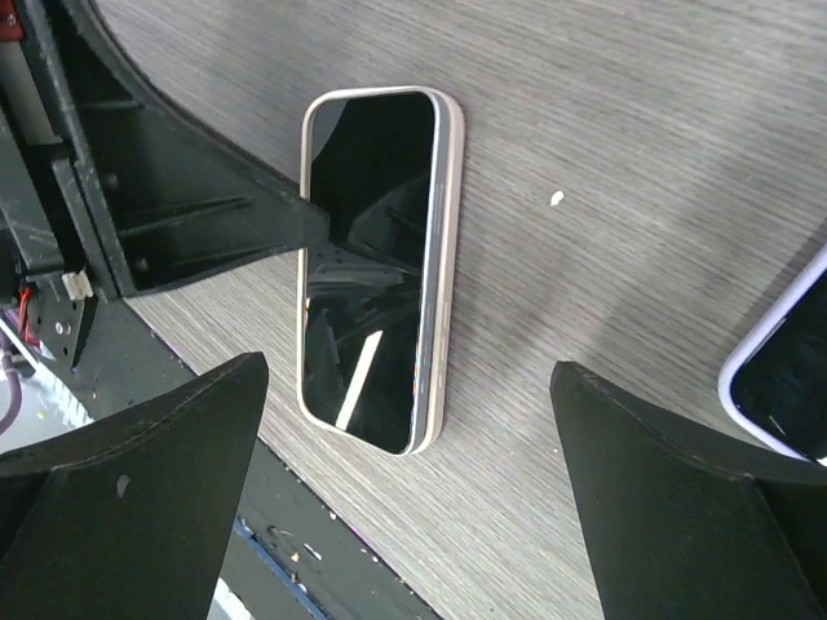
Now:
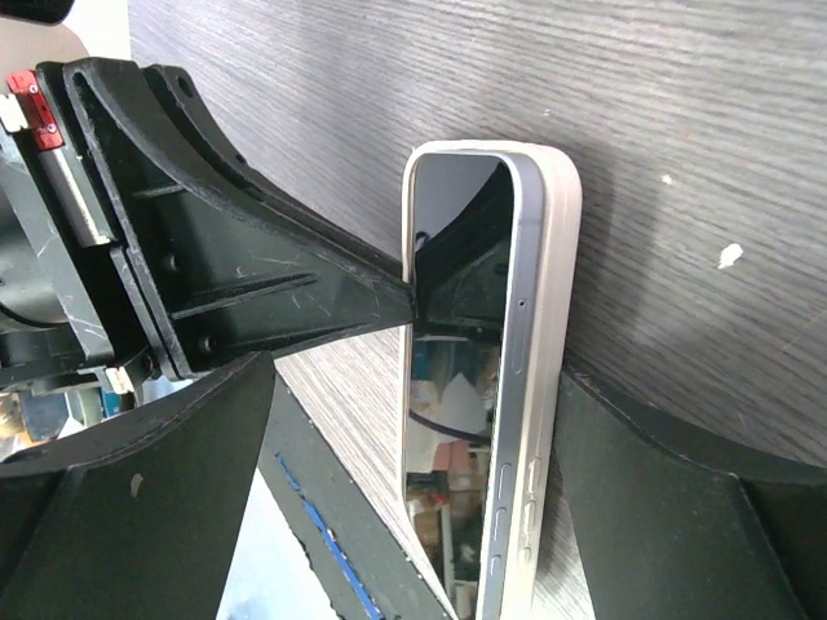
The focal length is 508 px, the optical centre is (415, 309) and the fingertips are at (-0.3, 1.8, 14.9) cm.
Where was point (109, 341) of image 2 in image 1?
[59, 250]
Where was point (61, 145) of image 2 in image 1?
[21, 39]
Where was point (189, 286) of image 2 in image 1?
[130, 205]
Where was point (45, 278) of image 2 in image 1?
out of view
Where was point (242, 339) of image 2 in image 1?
[180, 258]
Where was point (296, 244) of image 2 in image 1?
[238, 169]
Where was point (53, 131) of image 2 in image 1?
[13, 24]
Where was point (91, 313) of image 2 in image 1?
[40, 218]
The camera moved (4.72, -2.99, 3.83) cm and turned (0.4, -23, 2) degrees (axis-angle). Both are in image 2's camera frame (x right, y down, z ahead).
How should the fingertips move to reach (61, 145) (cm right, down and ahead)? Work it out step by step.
In image 1: (21, 39)
Lens distortion: small
Corrected for the turn = (21, 39) rotated by (-0.4, 23, -2) degrees = (275, 101)
Parallax in x = 275 - 61 = 214 px
Pixels from centre = 275 - 415 = -140 px
Depth = (focal length × move right - pixels from centre × move ahead) / parallax = (508 × 4.72 - (-140) × 3.83) / 214 = (2397.76 - (-536.2)) / 214 = 2933.96 / 214 = 13.7 cm
Right of the camera ≈ -9.7 cm
Down from the camera ≈ -4.5 cm
From the fingertips = (right, down, depth) - fingertips = (-9.7, -4.5, 13.7) - (-0.3, 1.8, 14.9) = (-9.4, -6.3, -1.2) cm
Between the fingers? no
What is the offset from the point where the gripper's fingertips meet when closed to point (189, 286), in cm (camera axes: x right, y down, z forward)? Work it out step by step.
In image 1: (130, 205)
Lens distortion: small
Corrected for the turn = (130, 205) rotated by (-0.4, 23, -2) degrees = (356, 227)
Parallax in x = 356 - 189 = 167 px
Pixels from centre = 356 - 415 = -59 px
Depth = (focal length × move right - pixels from centre × move ahead) / parallax = (508 × 4.72 - (-59) × 3.83) / 167 = (2397.76 - (-225.97)) / 167 = 2623.73 / 167 = 15.7 cm
Right of the camera = (x - centre x) × depth / focal length = (189 - 415) × 15.7 / 508 = -7.0 cm
Down from the camera = (y - centre y) × depth / focal length = (286 - 309) × 15.7 / 508 = -0.7 cm
From the fingertips = (right, down, depth) - fingertips = (-7.0, -0.7, 15.7) - (-0.3, 1.8, 14.9) = (-6.7, -2.5, 0.8) cm
Between the fingers? no
